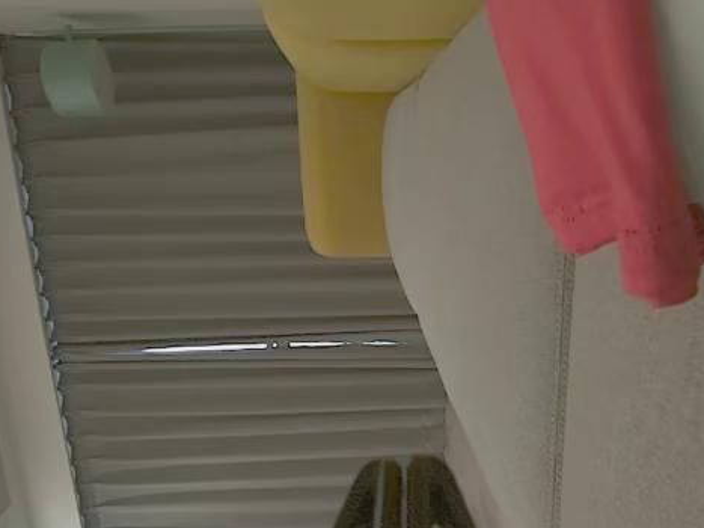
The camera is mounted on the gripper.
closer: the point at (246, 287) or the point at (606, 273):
The point at (606, 273)
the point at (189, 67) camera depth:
3.67 m
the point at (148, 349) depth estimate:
3.87 m
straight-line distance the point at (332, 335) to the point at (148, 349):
0.95 m
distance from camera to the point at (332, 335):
3.85 m
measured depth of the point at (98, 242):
3.79 m
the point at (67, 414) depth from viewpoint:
3.93 m
